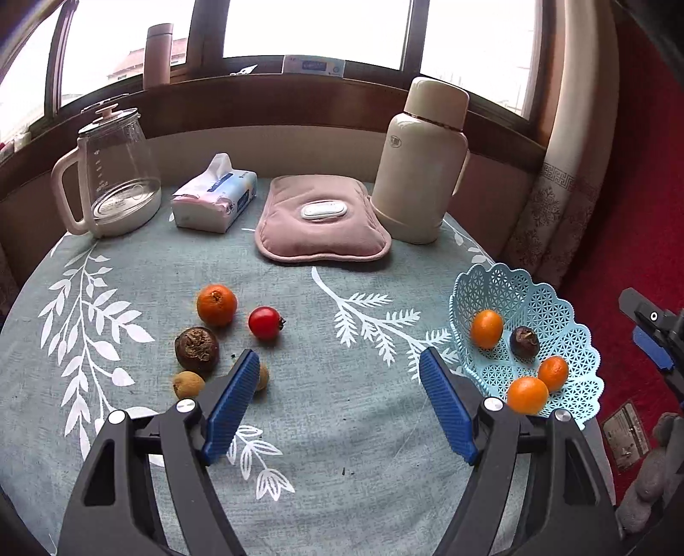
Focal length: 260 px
If you measured straight from the white thermos at x=421, y=162 to the tissue pack at x=215, y=195 with a ruler, what would you get?
0.283 m or so.

What's the grasp width for the red tomato?
Approximately 0.031 m.

For the red tomato and the light blue lattice basket, which is farther from the camera?
I'd go with the light blue lattice basket.

Length of the straight line joining the red tomato at x=265, y=322 and the dark wrinkled fruit at x=197, y=349?
It comes to 0.064 m.

Next, the distance between the light blue lattice basket at x=505, y=286 and the small brown longan at x=187, y=383.
They're about 0.347 m apart.

